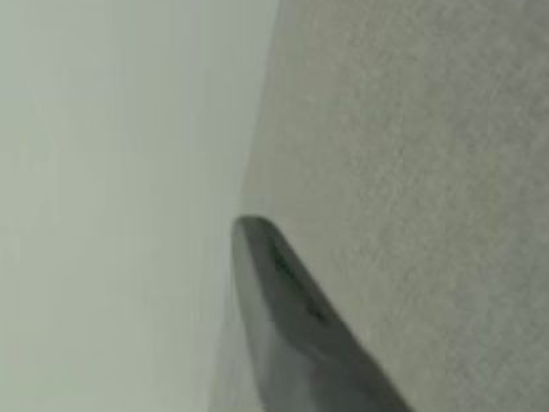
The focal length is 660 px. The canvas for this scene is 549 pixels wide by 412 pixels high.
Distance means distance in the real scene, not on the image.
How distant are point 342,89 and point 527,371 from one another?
14.6cm

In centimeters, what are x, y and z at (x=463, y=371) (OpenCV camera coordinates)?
(5.7, 5.1, 22.3)

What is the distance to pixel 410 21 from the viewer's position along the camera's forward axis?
24.3 cm

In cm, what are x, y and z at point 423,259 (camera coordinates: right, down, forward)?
(4.8, 1.8, 24.0)

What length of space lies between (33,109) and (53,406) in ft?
1.74

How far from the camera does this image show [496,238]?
0.674ft

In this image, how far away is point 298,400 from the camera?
0.08 m

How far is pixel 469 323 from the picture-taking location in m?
0.22

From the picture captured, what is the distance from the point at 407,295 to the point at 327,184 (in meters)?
0.08

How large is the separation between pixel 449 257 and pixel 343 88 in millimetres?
102

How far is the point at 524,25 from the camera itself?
19.0cm

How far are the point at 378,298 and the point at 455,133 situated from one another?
0.260 feet

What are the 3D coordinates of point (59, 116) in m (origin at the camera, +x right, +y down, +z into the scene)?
(-0.222, -0.096, 0.651)

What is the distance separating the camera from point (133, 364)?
93.4 cm

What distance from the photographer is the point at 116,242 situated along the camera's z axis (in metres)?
0.78

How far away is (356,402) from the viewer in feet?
0.26

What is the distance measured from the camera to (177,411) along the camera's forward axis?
103.0cm
